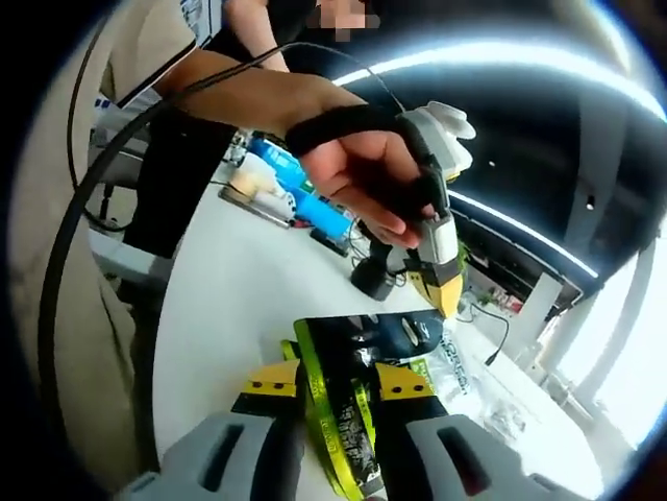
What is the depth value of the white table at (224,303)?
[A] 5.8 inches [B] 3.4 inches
A
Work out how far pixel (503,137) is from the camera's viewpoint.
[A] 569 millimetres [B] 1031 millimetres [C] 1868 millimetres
C
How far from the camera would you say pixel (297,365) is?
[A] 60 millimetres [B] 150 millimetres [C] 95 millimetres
C
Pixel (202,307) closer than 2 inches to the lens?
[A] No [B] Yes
A
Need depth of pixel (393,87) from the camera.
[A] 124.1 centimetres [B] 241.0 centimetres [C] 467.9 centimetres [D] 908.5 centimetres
B
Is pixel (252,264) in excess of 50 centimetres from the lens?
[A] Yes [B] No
B
